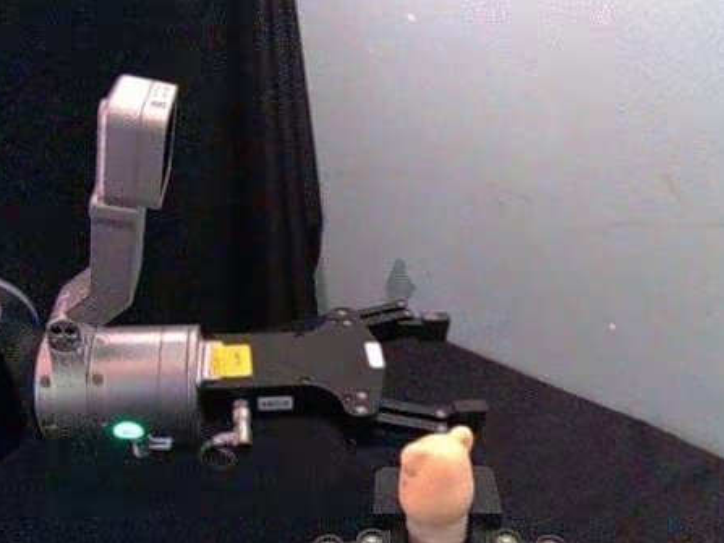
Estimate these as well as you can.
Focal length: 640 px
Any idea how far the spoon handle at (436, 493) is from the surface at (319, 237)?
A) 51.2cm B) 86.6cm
B
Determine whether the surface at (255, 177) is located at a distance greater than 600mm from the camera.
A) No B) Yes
B
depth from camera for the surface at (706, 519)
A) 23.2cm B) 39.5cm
B
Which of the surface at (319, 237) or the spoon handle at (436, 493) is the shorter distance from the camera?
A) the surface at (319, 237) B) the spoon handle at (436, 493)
B
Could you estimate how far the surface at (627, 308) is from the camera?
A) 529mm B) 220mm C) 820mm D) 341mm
A
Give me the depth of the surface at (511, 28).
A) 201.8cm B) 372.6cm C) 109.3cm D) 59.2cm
D
